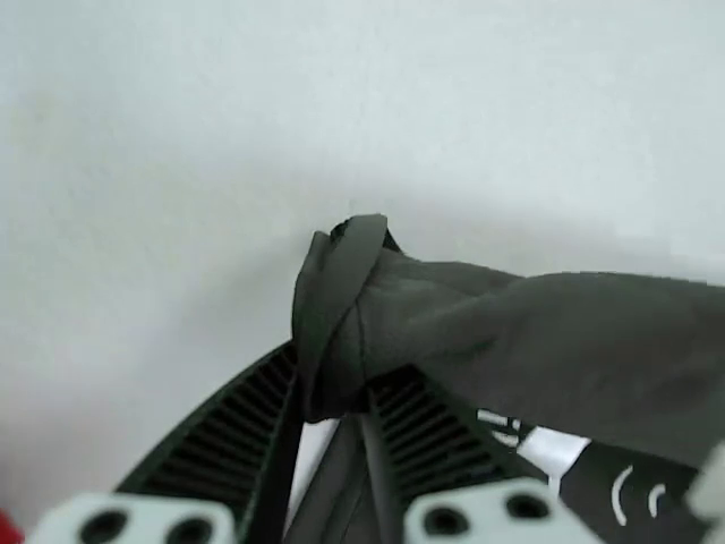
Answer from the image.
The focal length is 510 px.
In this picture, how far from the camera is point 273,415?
4.0in from the camera.
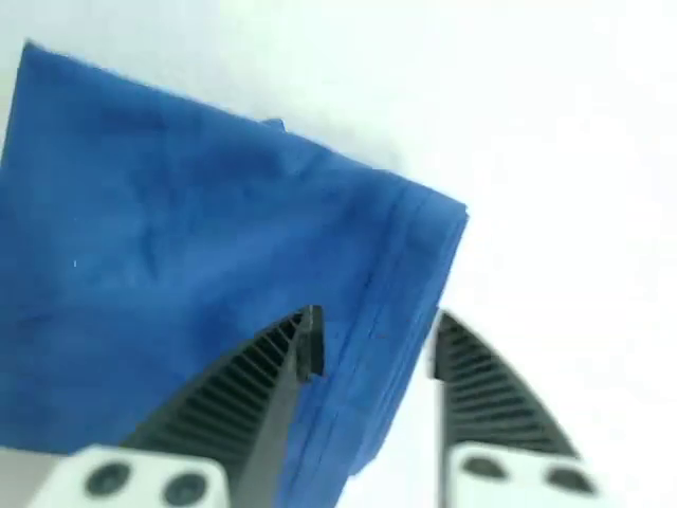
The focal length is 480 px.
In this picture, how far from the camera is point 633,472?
8.4in from the camera.
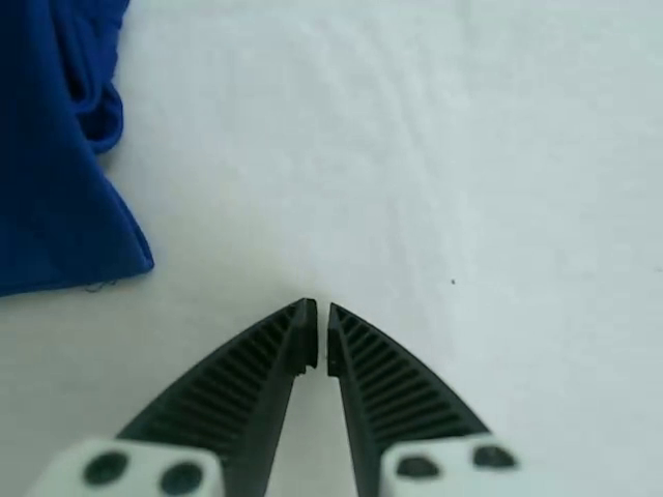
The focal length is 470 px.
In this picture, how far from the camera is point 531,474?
2.8in from the camera.
